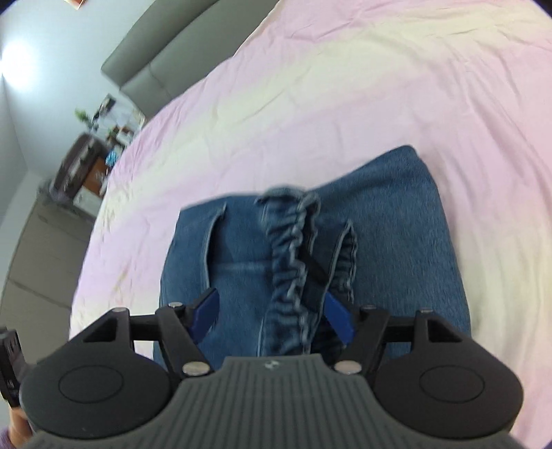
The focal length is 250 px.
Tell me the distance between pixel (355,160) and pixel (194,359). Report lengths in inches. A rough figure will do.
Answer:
12in
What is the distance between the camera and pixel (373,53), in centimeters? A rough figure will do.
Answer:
35cm
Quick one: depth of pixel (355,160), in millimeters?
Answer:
309mm
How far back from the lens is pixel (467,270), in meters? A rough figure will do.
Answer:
0.19m
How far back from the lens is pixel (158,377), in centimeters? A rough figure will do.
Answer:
5cm
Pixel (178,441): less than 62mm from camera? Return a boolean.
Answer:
True
